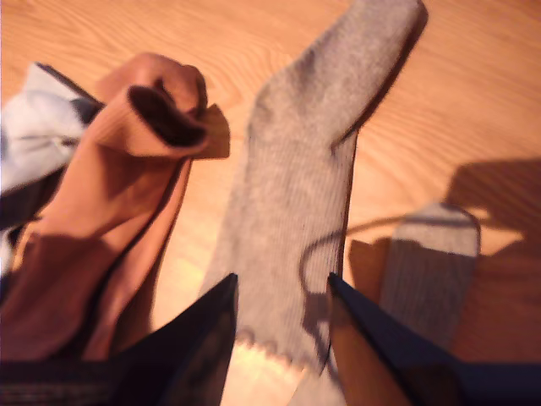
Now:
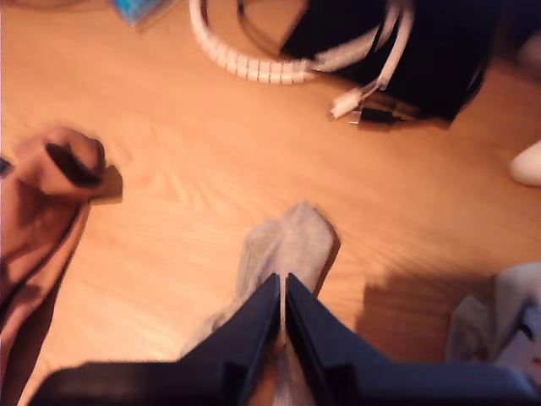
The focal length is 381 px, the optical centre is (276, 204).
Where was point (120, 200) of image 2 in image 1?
[226, 155]
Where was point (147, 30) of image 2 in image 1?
out of view
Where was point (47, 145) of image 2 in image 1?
[132, 88]
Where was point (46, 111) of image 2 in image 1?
[131, 26]
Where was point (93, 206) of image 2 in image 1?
[194, 163]
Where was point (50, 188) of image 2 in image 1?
[138, 148]
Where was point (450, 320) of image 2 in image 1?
out of view
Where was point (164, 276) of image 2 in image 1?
[285, 266]
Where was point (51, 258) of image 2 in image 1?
[149, 228]
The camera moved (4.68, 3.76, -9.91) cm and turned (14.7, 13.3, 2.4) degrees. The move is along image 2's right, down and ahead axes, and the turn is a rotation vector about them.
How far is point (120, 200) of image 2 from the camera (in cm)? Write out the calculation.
Match in image 1: (226, 155)
Lens distortion: small
With the camera's turn undone = (226, 155) rotated by (-14.7, -13.3, -2.4) degrees = (131, 258)
Disparity in y = 258 - 200 = 58 px
Pixels from centre = 258 - 204 = 54 px
Depth = (focal length × move down - pixels from centre × move ahead) / disparity = (381 × 3.76 - 54 × (-9.91)) / 58 = (1432.56 - (-535.14)) / 58 = 1967.7 / 58 = 33.9 cm
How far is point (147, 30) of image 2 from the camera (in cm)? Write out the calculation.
Match in image 1: out of view, so can't triangulate
Estimated depth ≈ 41.2 cm
